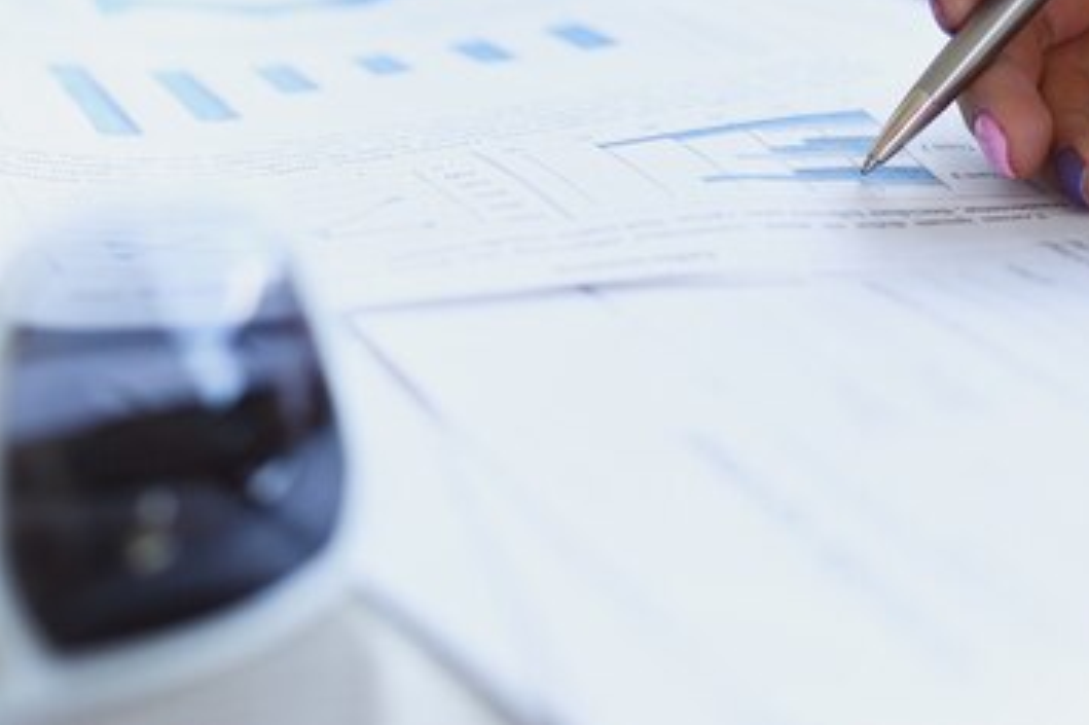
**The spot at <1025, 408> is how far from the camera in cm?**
46.6 centimeters

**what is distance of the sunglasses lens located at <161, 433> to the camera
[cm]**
42.7 centimeters

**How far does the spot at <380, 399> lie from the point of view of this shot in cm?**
47.5 centimeters

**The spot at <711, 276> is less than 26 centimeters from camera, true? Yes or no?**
No

